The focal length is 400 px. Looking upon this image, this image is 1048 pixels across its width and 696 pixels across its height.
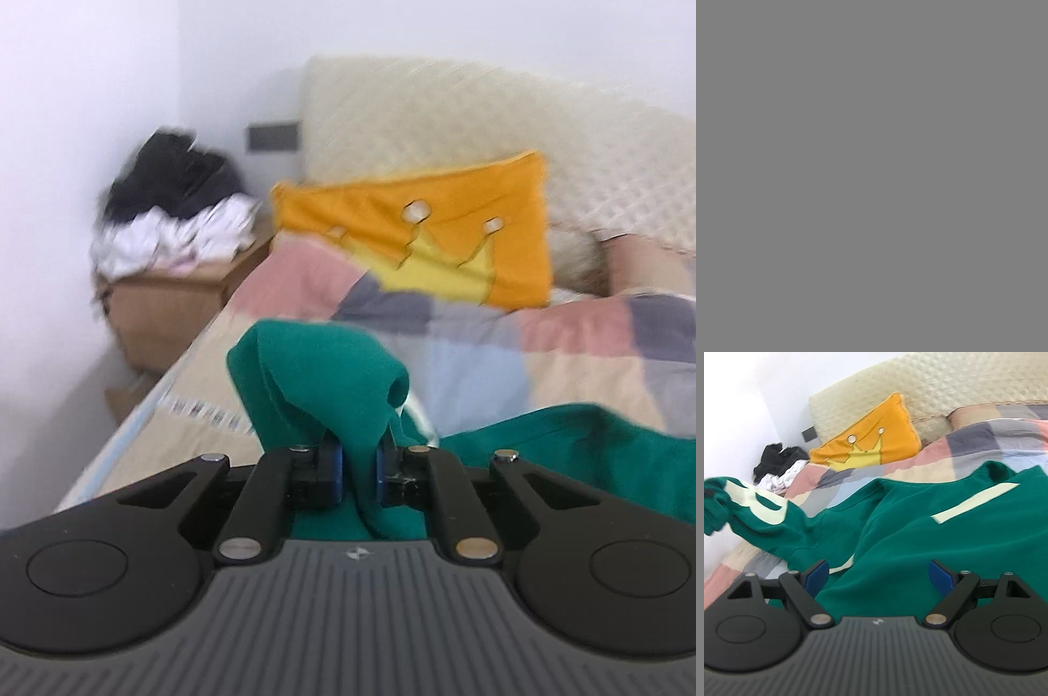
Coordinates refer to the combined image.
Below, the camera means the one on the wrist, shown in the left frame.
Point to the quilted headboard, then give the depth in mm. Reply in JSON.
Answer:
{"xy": [574, 150], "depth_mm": 764}

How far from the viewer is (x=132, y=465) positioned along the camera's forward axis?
0.43m

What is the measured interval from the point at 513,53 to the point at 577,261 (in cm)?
55.7

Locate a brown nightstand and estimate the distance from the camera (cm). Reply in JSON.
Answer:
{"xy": [167, 309], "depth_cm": 88.3}

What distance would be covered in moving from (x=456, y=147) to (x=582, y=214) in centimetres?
35.3

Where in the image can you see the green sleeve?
(318, 374)

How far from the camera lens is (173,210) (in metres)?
0.90

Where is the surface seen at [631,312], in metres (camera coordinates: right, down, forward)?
(0.549, -0.066, 0.637)

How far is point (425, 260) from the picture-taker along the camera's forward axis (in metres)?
0.78

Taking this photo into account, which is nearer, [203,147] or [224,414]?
[224,414]

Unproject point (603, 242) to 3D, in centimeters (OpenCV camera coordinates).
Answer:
(63.6, -26.3, 83.5)

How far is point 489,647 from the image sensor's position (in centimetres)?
3.8

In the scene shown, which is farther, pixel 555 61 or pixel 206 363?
pixel 555 61

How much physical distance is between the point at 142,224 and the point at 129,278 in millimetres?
144

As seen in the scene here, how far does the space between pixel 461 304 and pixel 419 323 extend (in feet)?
0.37

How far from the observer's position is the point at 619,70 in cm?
65.8

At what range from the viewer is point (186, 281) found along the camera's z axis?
0.84m

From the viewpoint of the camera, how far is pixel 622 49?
624mm

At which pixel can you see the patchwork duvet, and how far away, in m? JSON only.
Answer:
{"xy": [601, 343], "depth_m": 0.620}

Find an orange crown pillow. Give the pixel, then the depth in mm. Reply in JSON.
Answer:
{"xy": [446, 240], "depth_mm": 794}

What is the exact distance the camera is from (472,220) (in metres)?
0.79

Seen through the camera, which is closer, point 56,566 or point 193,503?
point 56,566
